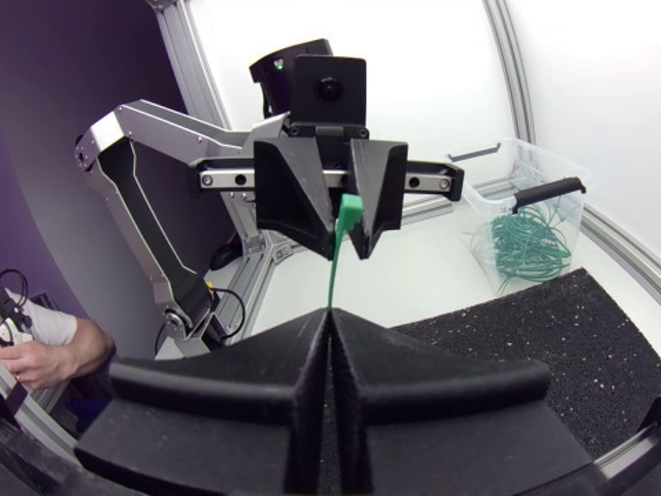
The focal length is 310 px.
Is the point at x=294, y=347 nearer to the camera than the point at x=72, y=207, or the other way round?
the point at x=294, y=347
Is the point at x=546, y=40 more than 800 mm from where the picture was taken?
no
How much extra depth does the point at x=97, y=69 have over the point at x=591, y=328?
about 954 mm
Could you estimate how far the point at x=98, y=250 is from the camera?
about 1276 mm
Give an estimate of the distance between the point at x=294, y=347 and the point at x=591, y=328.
about 422 mm
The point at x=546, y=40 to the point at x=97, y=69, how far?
about 2115 mm
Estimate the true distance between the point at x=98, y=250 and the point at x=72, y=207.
about 263 mm
